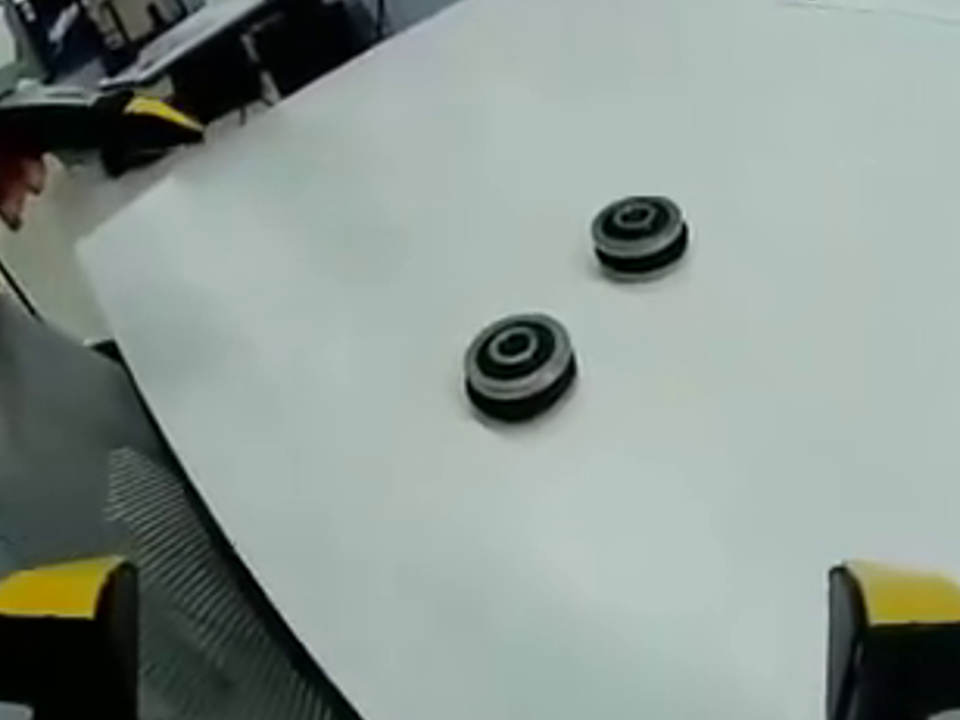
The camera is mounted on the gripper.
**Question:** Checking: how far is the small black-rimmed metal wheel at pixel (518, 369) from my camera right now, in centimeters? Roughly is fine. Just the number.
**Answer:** 24

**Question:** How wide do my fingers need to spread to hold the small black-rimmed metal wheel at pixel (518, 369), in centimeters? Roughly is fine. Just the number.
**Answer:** 4

